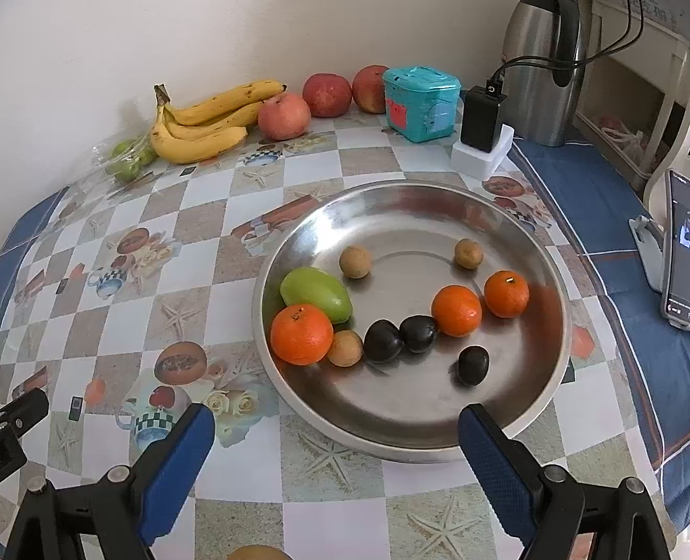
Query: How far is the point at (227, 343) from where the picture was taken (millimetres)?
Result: Approx. 244 millimeters
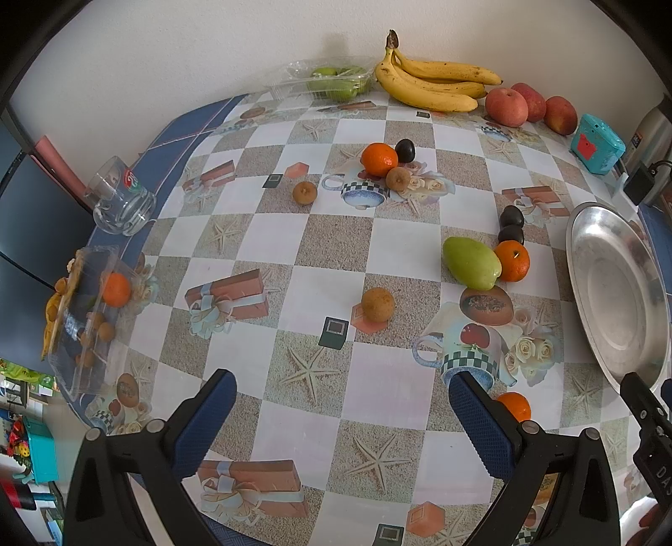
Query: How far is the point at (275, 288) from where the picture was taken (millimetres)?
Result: Approx. 232 millimeters
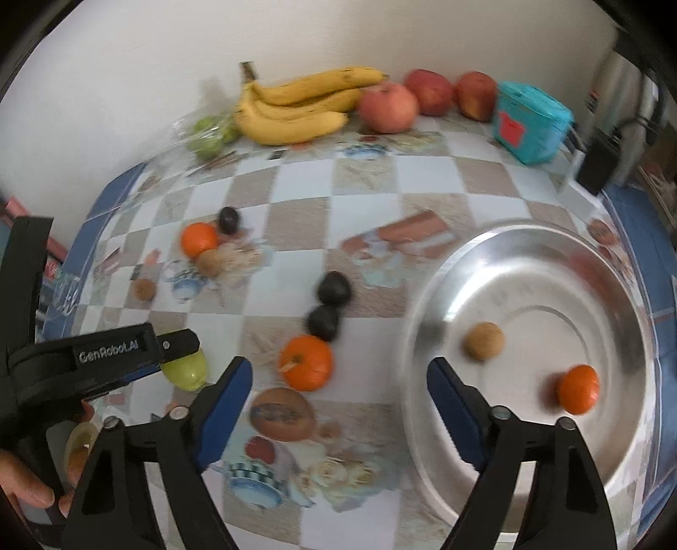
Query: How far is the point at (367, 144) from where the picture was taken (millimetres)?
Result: Approx. 276 millimeters
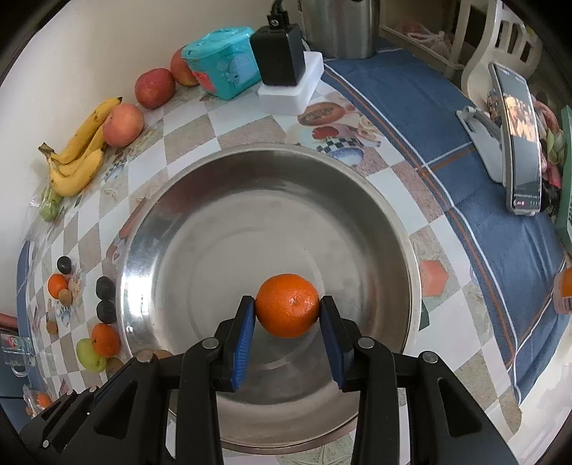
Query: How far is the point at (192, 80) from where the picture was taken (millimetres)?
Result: Approx. 253 millimeters
